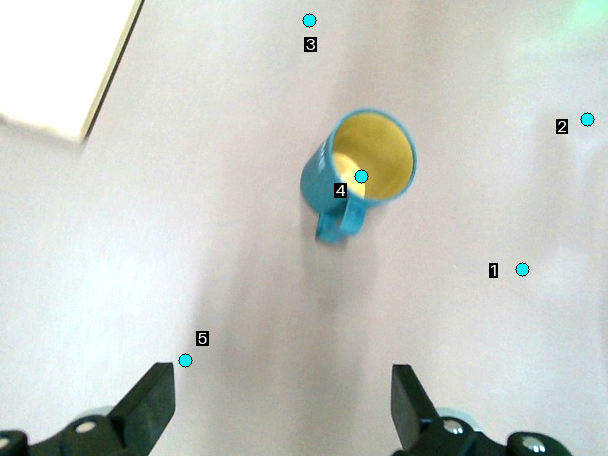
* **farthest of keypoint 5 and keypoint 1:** keypoint 1
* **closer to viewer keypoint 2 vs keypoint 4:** keypoint 4
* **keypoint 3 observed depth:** 0.42 meters
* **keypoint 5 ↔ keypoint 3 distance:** 0.39 meters
